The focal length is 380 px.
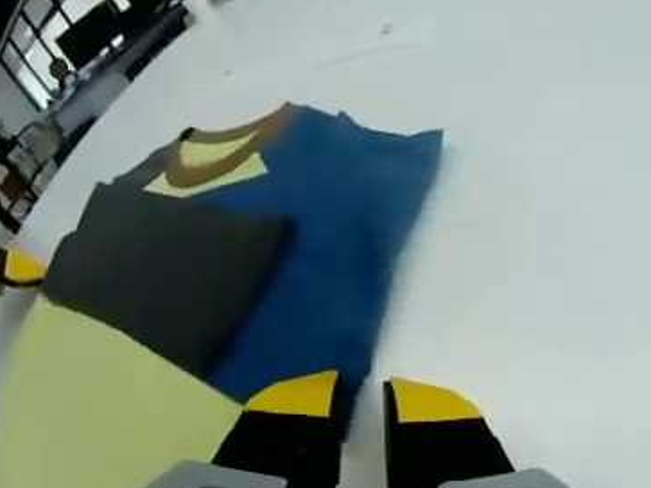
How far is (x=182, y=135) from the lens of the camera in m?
0.331

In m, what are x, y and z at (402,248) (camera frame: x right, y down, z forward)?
(0.032, 0.002, 0.156)

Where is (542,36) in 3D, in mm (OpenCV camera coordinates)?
(143, -136, 194)

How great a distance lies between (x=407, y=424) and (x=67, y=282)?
0.318 m

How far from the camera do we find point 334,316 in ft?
0.481

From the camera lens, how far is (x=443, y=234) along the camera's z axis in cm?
15.0

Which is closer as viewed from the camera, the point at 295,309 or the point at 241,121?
the point at 295,309

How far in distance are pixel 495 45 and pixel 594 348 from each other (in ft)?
0.669

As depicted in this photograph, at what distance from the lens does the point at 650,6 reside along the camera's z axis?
161mm

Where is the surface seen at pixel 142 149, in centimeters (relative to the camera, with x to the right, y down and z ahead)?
(-21.5, -10.3, 39.6)

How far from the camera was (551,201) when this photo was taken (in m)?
0.133

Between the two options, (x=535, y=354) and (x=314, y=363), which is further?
(x=314, y=363)

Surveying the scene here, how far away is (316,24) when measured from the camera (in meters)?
0.386

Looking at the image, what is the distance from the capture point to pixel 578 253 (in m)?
0.116

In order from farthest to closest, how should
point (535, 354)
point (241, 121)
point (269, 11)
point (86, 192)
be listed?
point (269, 11)
point (86, 192)
point (241, 121)
point (535, 354)

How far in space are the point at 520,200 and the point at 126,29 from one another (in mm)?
3179

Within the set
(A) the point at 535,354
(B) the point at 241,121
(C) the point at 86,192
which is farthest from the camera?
(C) the point at 86,192

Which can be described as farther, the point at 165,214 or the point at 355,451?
the point at 165,214

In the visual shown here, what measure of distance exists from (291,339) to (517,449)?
0.094 m

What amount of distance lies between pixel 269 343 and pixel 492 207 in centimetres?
10.8

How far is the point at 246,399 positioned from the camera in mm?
144

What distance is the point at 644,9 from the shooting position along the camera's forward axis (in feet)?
0.530

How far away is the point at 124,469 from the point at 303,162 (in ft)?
0.653
